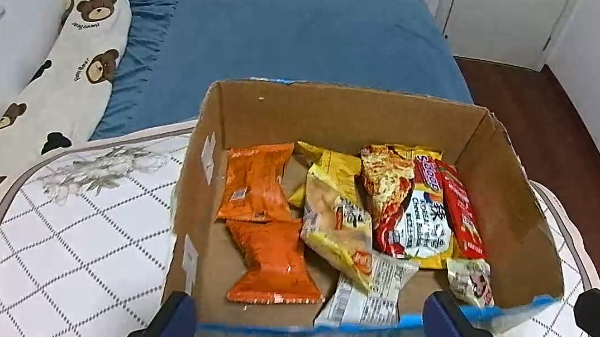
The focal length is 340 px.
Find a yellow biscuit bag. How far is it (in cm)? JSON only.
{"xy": [334, 221], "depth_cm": 29.9}
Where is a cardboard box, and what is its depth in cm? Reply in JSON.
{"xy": [244, 113], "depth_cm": 36.0}
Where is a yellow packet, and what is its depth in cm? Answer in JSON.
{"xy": [341, 166], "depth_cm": 36.3}
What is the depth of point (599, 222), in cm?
121.3
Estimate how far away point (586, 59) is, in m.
1.343
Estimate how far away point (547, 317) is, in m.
0.307
